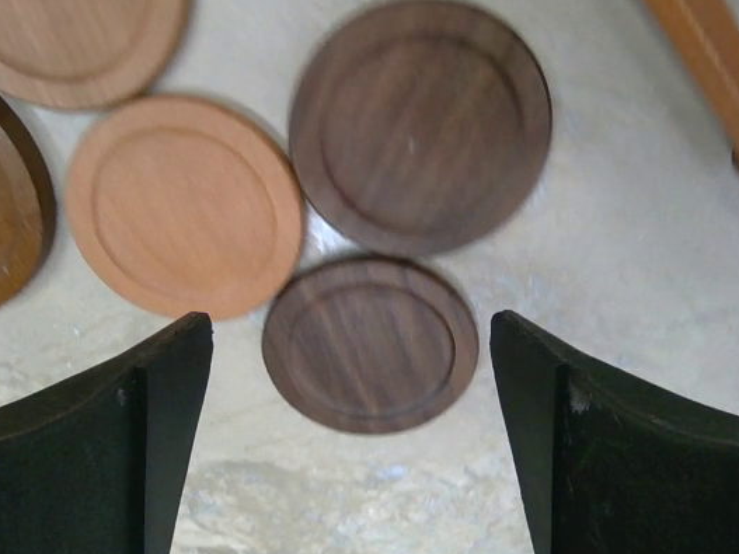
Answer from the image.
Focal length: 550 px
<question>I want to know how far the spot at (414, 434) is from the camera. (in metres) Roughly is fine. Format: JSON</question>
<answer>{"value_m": 0.26}</answer>
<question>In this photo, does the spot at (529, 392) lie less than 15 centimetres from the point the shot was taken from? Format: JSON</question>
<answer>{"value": true}</answer>
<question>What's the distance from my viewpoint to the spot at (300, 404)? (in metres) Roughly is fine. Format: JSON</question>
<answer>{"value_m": 0.24}</answer>
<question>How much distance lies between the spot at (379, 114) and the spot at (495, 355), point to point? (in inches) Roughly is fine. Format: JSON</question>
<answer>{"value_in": 4}</answer>
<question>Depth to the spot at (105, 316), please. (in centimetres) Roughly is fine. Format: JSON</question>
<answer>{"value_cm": 23}</answer>
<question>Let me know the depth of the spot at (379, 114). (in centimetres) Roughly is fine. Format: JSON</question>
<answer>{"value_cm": 18}</answer>
